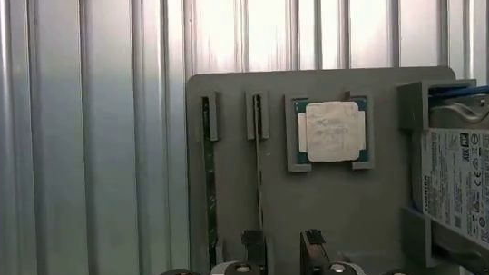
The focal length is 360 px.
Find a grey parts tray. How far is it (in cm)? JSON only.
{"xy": [251, 177], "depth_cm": 27.0}
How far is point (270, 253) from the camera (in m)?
0.267
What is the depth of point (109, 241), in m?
0.273
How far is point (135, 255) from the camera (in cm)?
27.4
